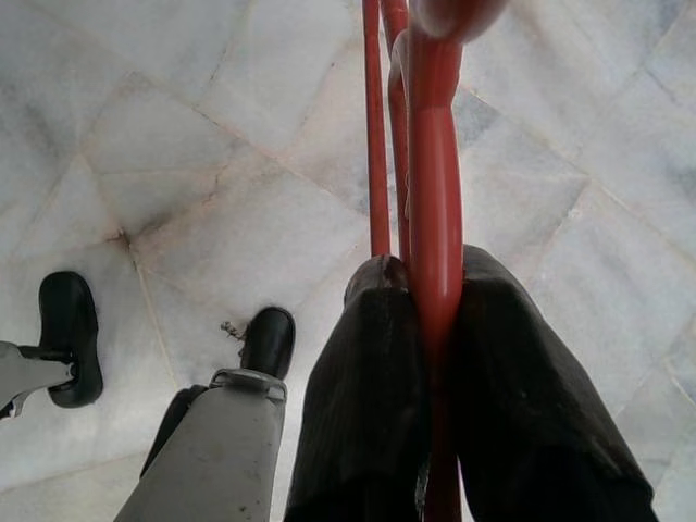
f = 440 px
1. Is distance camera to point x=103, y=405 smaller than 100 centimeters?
yes
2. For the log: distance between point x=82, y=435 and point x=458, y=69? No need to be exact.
77 centimeters
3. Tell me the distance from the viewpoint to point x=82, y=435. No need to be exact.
65 centimeters
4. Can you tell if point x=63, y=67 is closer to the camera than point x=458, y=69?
no
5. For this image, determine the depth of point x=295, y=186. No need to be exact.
67 centimeters
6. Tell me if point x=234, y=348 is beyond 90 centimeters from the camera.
no
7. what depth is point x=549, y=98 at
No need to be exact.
71 centimeters
